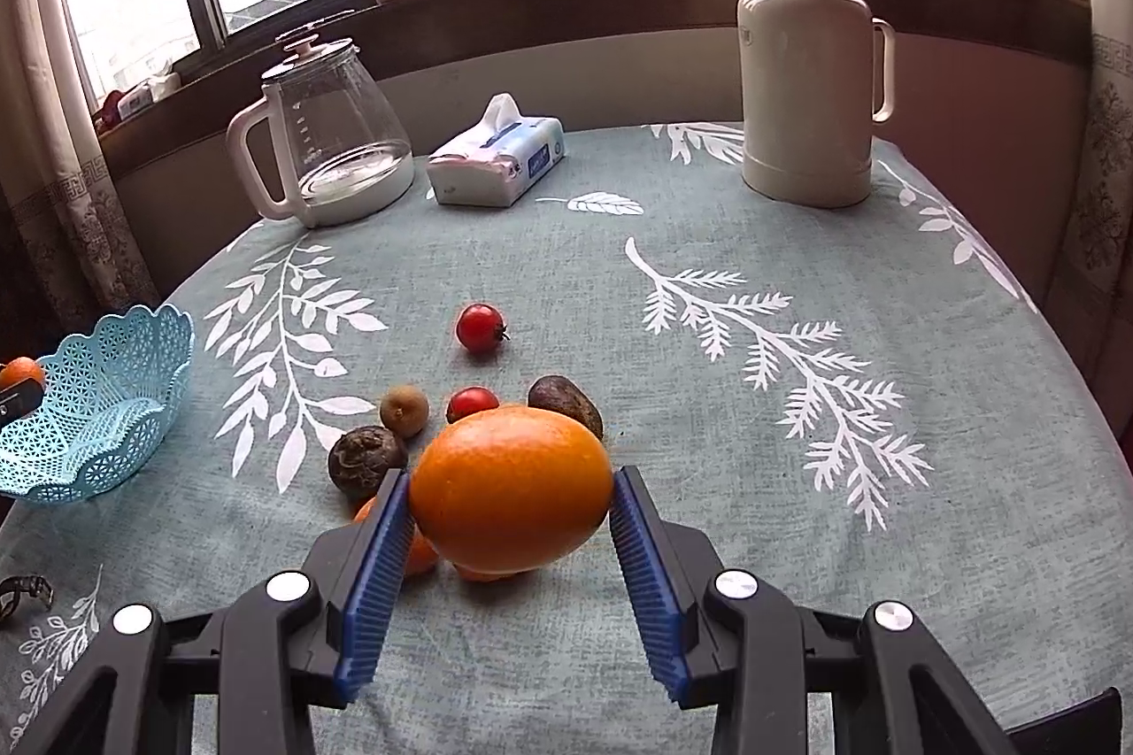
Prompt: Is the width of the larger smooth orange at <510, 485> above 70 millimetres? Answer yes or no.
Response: no

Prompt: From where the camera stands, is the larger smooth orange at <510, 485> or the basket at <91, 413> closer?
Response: the larger smooth orange

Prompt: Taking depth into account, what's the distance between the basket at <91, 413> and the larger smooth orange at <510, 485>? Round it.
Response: approx. 45 centimetres

